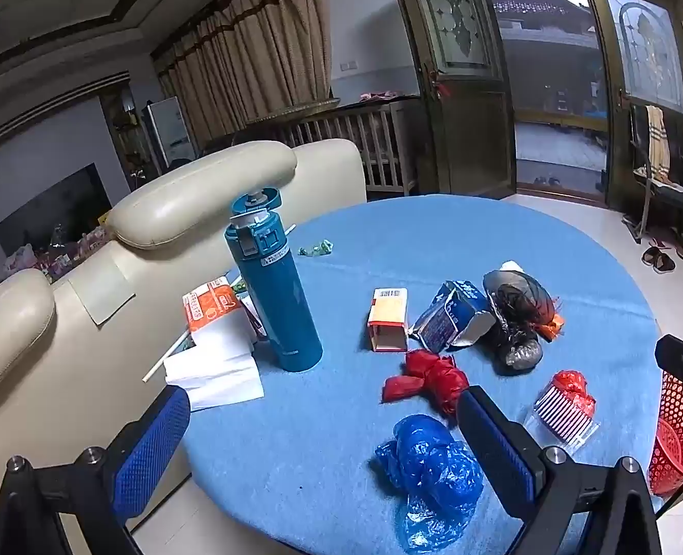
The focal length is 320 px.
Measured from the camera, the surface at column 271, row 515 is 0.256 m away.
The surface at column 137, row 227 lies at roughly 0.617 m from the camera.
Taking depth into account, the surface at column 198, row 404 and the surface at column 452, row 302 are 0.378 m apart.
